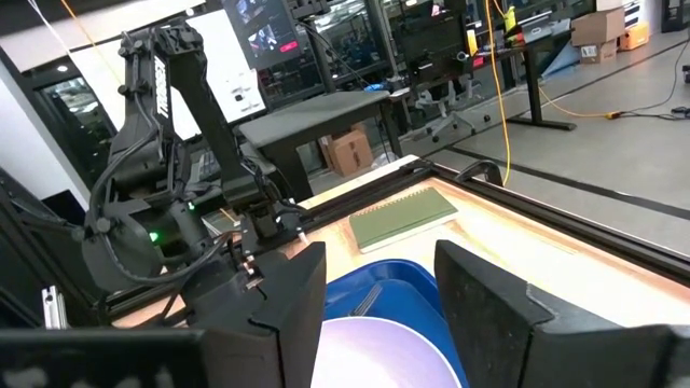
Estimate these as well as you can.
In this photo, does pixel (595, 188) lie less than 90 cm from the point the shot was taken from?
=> No
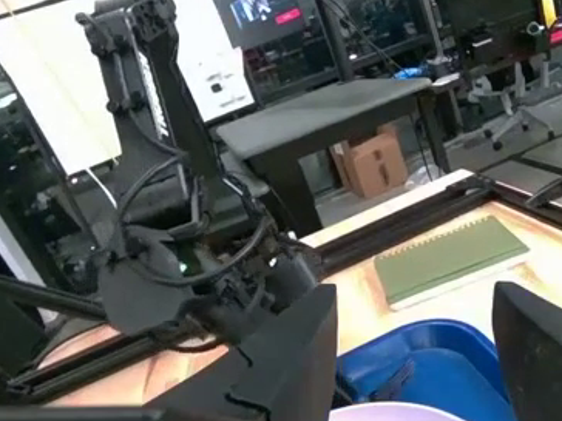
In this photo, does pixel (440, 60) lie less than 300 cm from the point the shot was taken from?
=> Yes
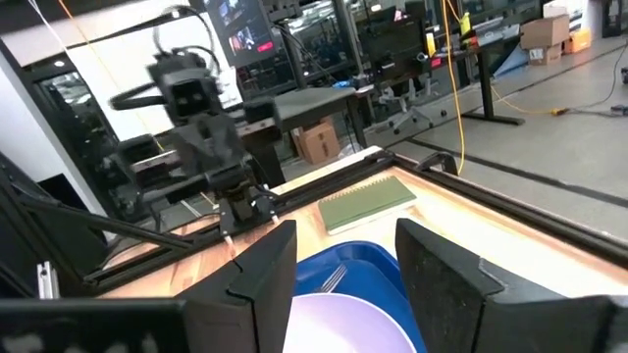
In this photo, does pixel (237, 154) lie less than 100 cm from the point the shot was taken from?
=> Yes
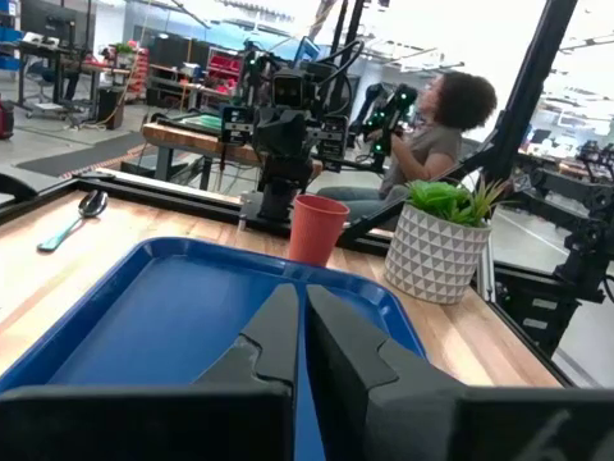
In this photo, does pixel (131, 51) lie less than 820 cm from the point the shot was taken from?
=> Yes
